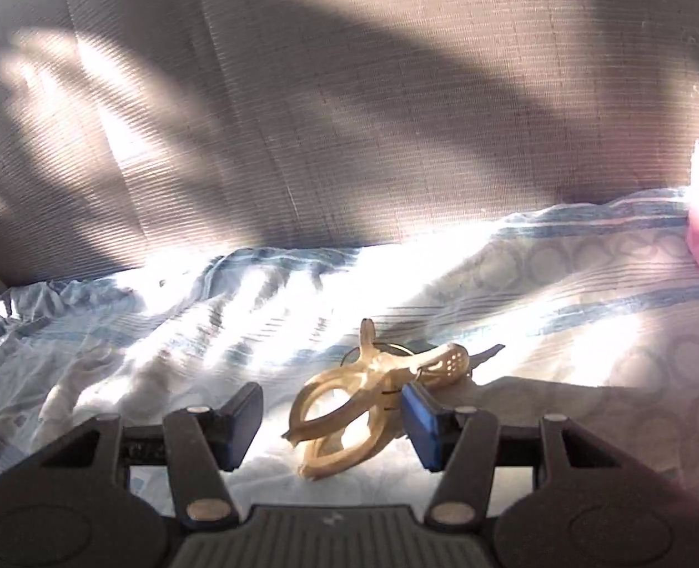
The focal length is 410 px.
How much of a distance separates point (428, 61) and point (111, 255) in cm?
32.5

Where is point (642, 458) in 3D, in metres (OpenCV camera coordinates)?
(0.117, 0.068, 0.123)

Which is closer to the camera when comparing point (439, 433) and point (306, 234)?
point (439, 433)

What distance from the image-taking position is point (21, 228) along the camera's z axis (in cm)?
34.4

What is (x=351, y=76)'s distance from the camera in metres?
0.233

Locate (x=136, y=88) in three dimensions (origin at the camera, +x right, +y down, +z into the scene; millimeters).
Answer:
(-154, -145, 250)

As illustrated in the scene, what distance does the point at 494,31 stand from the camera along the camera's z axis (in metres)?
0.200

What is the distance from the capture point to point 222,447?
0.300 ft

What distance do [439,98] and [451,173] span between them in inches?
2.03

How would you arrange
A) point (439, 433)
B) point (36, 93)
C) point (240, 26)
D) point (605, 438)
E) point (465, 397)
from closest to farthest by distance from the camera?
point (439, 433), point (605, 438), point (465, 397), point (240, 26), point (36, 93)

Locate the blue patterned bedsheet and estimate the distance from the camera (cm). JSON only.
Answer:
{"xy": [562, 315], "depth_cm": 19.9}

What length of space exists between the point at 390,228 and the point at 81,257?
1.015 feet

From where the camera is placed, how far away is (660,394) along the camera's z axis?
14.2 cm

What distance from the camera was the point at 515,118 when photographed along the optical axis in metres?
0.232

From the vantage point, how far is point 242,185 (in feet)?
0.958

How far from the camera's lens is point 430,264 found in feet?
0.826

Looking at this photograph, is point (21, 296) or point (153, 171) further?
point (21, 296)

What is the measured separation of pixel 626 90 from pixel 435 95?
0.131m
